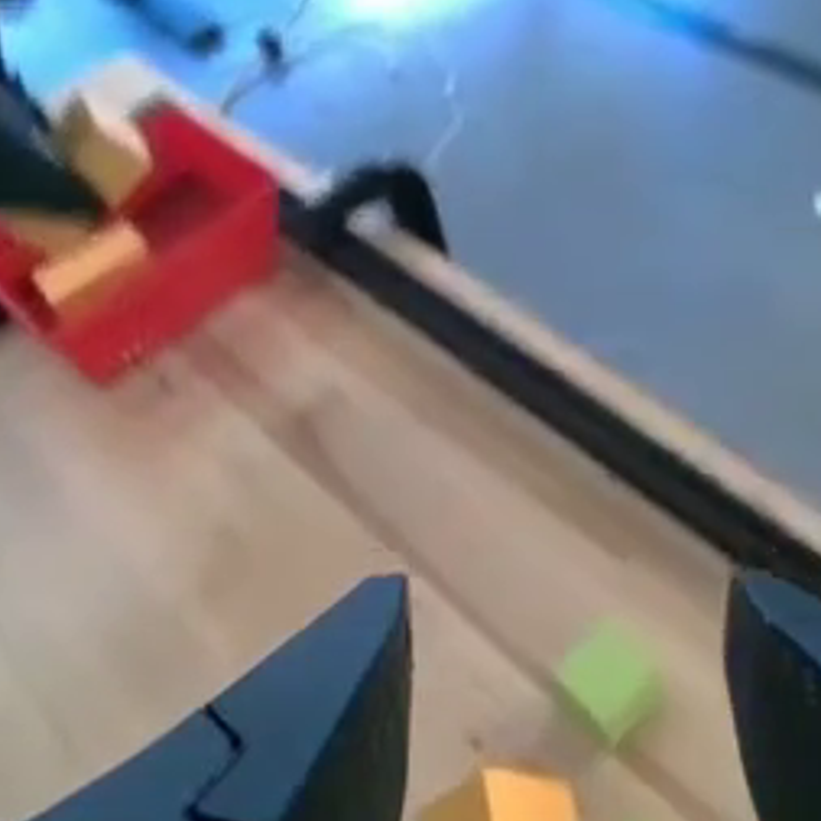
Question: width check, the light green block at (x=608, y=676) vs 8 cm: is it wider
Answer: Nope

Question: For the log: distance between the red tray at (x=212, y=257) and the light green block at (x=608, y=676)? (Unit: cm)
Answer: Estimated: 32.1 cm.

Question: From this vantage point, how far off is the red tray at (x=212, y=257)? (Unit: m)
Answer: Looks like 0.570 m.

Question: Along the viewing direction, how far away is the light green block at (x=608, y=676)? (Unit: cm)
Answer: It's roughly 39.8 cm from the lens.

